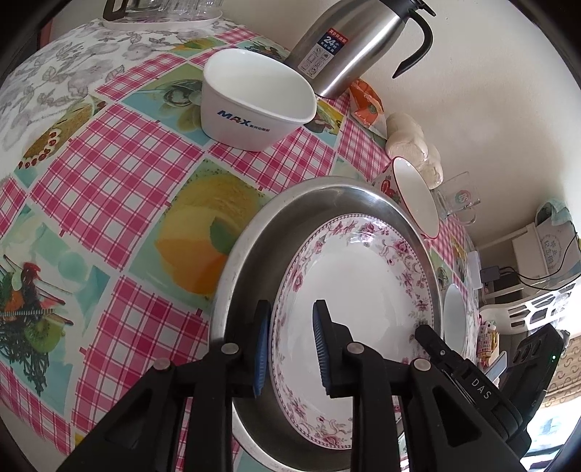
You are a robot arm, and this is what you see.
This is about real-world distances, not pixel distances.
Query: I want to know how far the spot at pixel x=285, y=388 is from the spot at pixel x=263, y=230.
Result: roughly 9.4 centimetres
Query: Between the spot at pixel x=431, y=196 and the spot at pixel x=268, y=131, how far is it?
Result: roughly 24.7 centimetres
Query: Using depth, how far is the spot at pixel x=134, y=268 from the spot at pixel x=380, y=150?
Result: roughly 40.5 centimetres
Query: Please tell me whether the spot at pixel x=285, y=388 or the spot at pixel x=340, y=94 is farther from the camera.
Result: the spot at pixel x=340, y=94
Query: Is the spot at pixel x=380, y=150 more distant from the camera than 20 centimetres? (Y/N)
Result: Y
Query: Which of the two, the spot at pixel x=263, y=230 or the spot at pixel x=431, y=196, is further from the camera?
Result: the spot at pixel x=431, y=196
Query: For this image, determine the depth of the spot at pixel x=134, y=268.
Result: roughly 12.2 centimetres
